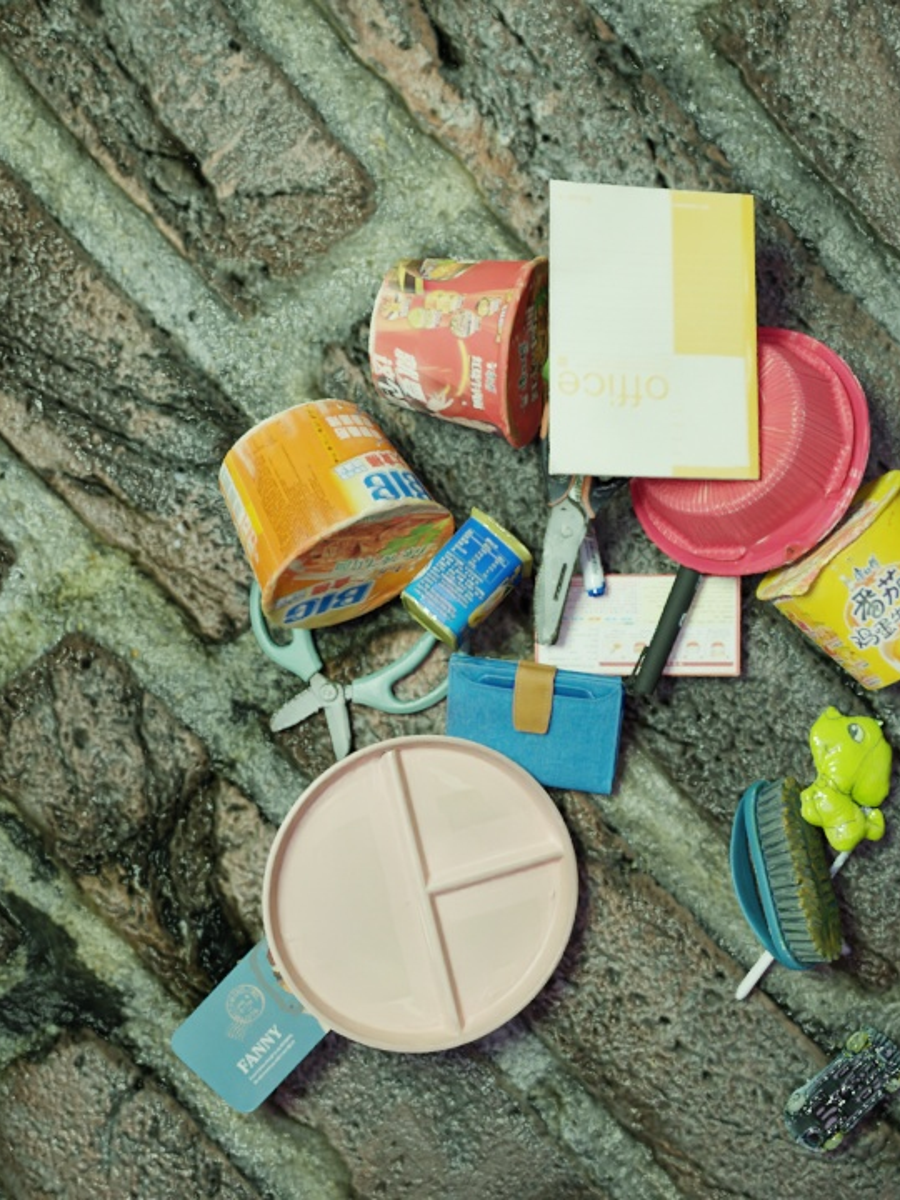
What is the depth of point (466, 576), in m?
1.093
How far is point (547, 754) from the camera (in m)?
1.131
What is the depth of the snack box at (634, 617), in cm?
116.5
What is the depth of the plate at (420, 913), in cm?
112.4
